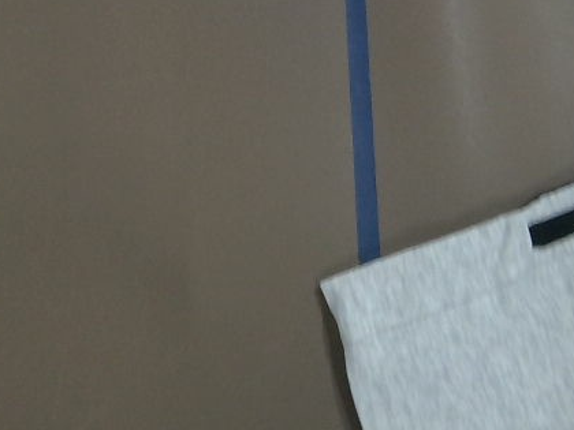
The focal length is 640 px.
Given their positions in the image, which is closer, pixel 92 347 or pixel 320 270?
pixel 92 347

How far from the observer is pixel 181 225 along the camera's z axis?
0.885 feet

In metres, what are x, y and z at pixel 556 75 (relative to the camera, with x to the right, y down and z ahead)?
(0.138, -0.071, 0.318)

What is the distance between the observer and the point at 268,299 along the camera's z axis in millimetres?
269

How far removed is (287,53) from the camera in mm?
295

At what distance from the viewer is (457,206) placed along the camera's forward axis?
0.961 feet

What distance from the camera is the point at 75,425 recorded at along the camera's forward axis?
0.25 m

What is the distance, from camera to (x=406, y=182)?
29.1cm

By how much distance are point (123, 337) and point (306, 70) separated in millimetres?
143

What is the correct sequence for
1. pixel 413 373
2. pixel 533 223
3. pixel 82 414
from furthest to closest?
pixel 533 223, pixel 413 373, pixel 82 414

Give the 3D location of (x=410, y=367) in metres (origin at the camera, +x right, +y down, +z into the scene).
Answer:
(0.052, 0.065, 0.269)

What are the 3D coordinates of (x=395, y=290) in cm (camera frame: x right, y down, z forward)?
(4.7, 3.2, 27.5)

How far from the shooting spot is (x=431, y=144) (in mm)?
297

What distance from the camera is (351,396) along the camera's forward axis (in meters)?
0.27

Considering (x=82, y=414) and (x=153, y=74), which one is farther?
(x=153, y=74)

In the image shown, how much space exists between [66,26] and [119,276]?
113 mm

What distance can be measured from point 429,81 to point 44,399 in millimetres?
218

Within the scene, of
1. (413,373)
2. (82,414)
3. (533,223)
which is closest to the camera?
(82,414)

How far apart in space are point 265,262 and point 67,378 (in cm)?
8.9

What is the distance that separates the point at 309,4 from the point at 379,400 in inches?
7.25

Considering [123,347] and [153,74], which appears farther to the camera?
[153,74]

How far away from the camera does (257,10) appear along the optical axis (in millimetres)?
298

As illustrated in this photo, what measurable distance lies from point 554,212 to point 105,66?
0.22 m
